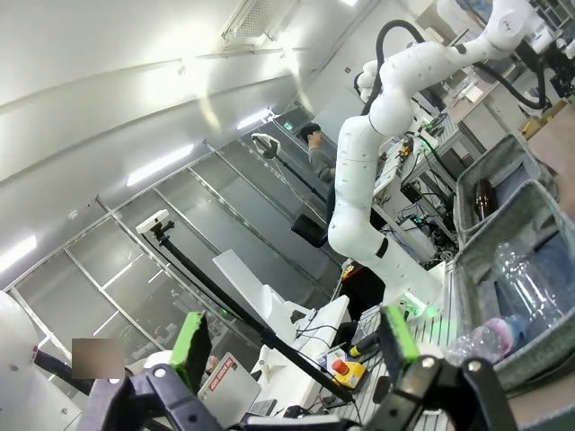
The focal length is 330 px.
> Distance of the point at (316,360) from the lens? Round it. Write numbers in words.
one hundred centimetres
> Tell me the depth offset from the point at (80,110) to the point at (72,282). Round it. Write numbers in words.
fifty centimetres
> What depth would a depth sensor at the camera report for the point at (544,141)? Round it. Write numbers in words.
sixty-four centimetres
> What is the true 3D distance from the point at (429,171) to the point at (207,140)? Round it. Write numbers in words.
two hundred eighty-one centimetres
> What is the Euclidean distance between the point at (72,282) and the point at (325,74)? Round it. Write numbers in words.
five hundred fourteen centimetres
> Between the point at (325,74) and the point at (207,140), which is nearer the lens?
the point at (207,140)
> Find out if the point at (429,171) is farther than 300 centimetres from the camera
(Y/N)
N
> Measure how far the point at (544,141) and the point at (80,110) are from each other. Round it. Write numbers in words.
two hundred fifty-two centimetres
